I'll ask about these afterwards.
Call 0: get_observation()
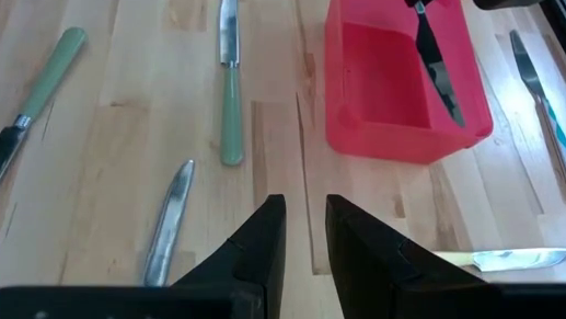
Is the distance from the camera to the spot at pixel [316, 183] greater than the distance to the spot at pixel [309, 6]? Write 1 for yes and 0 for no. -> 0
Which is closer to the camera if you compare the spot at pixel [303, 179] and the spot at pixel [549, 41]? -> the spot at pixel [303, 179]
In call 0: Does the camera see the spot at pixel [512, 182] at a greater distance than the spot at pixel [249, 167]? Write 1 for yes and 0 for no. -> 1
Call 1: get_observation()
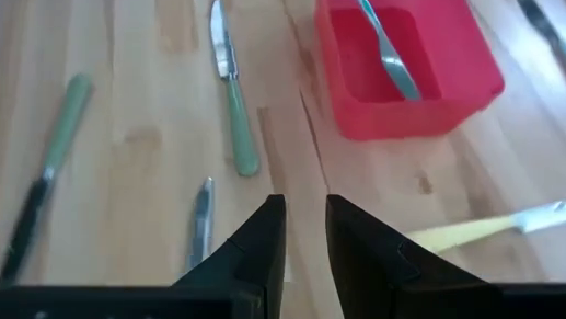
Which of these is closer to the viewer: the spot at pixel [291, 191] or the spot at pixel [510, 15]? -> the spot at pixel [291, 191]
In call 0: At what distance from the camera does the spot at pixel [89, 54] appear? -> 0.316 meters
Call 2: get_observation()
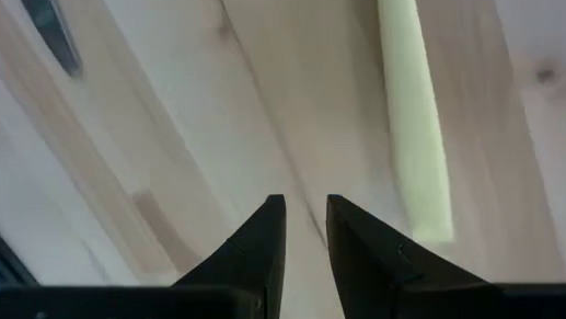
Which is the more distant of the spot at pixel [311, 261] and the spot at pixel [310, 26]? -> the spot at pixel [311, 261]
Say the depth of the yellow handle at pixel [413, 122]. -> 0.142 meters
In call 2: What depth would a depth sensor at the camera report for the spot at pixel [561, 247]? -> 0.152 meters
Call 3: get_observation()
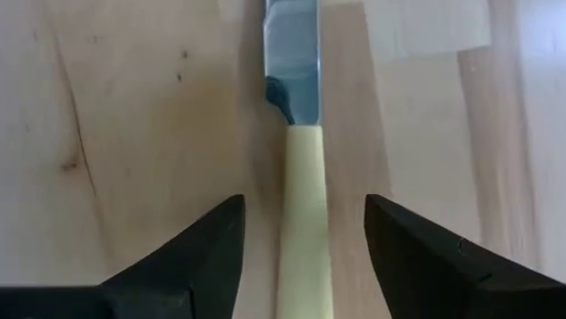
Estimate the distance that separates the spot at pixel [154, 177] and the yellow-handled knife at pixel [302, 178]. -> 0.043 meters
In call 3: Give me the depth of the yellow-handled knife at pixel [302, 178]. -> 0.104 meters
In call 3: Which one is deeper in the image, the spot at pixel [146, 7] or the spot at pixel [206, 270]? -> the spot at pixel [146, 7]
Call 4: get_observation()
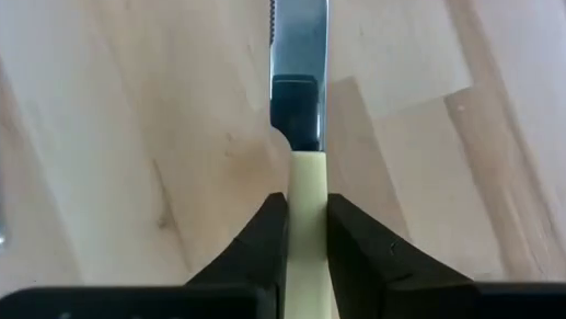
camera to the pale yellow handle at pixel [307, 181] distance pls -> 0.101 meters
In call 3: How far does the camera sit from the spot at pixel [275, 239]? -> 0.113 meters
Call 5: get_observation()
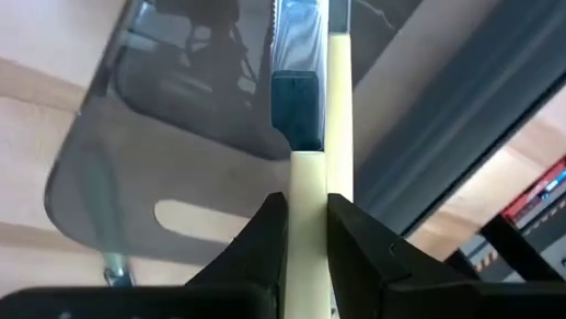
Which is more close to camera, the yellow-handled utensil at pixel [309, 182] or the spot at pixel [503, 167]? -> the yellow-handled utensil at pixel [309, 182]
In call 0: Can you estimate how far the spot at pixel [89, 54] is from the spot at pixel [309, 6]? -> 0.234 meters
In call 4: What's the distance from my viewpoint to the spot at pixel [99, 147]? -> 0.148 meters
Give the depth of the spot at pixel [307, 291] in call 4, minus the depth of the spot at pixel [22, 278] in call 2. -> -0.119 meters
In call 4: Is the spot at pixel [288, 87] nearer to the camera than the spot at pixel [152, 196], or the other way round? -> the spot at pixel [288, 87]
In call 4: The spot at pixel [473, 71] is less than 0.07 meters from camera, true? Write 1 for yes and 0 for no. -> 0
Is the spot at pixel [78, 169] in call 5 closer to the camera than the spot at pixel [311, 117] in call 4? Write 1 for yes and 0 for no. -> 0
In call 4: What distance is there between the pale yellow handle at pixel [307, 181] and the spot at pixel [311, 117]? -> 0.018 meters
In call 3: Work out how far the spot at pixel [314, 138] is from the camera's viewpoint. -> 0.104 meters
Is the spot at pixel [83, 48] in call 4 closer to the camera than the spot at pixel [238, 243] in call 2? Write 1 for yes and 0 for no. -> 0
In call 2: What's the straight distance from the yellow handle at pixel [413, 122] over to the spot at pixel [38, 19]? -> 0.166 meters
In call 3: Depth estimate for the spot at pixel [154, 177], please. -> 0.103 meters
